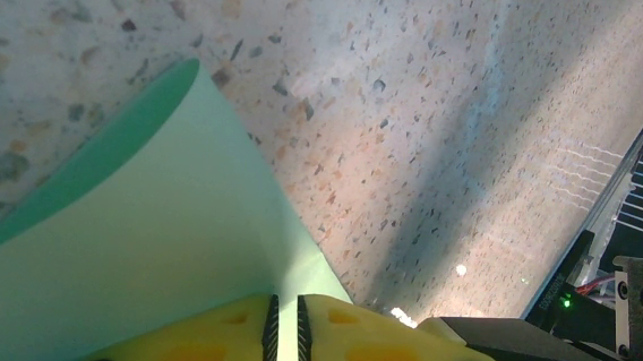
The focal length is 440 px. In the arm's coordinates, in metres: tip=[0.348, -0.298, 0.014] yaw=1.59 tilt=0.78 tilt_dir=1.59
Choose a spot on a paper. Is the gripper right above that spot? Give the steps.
Paper: at (145, 233)
Where the gripper would land: (278, 308)
Error right in the picture ≈ -0.026 m
Error up in the picture ≈ 0.035 m
Picture right, in the arm's axes = (cos(yaw), sin(yaw)) = (cos(1.59), sin(1.59)) = (-0.019, 1.000)
Picture up, in the arm's axes = (-sin(yaw), cos(yaw)) = (-1.000, -0.019)
Move = error right × picture right + error up × picture up = -0.026 × (-0.019, 1.000) + 0.035 × (-1.000, -0.019) = (-0.035, -0.027) m
Goal = tip + move = (0.348, -0.298) + (-0.035, -0.027) = (0.313, -0.325) m
Length of the move = √((-0.035)² + (-0.027)²) = 0.044 m
Lined up (within 0.02 m)? 0.044 ≥ 0.02, so no
